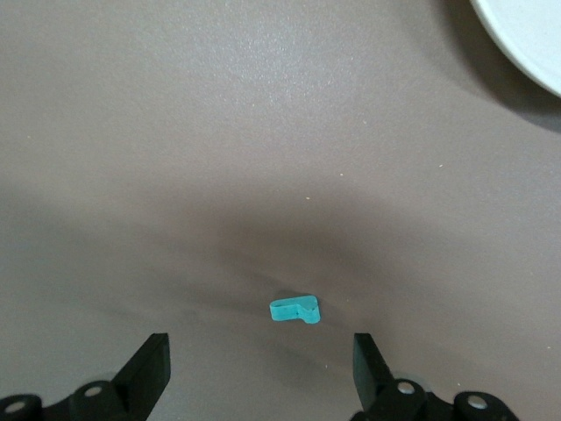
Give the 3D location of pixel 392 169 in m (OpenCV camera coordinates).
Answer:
(0.055, -0.022, 0.171)

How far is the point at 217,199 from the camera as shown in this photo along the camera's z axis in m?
0.17

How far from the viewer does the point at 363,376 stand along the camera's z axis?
0.426 ft

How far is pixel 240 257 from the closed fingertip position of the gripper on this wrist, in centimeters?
4.5

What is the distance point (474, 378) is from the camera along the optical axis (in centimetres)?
19.6

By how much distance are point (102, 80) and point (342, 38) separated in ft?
0.38

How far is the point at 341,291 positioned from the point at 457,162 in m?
0.09

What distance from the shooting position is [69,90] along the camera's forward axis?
16.4 centimetres

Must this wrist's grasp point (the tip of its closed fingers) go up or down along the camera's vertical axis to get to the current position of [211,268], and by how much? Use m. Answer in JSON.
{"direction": "up", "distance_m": 0.033}

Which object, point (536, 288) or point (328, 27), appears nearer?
point (328, 27)

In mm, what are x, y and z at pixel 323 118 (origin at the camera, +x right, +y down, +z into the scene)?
(20, -47, 166)

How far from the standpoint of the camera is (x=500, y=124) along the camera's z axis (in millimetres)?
165

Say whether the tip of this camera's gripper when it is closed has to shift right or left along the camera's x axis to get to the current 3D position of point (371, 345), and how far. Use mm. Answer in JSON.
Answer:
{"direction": "right", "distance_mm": 46}

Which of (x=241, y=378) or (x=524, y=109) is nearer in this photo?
(x=524, y=109)

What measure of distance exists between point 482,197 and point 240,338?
0.15 m

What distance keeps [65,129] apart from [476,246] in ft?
0.72

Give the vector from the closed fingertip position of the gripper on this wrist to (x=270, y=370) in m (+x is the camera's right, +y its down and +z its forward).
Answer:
(0.003, 0.028, 0.032)

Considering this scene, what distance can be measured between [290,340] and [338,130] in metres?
0.12

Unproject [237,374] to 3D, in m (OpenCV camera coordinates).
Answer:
(-0.027, 0.093, 0.197)

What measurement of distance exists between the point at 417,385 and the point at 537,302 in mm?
125

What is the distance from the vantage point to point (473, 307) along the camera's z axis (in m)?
0.19

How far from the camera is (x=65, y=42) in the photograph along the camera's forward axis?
6.29 inches

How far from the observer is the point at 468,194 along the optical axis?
0.17 m

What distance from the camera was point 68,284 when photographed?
0.610 feet

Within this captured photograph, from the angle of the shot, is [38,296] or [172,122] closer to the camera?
[172,122]
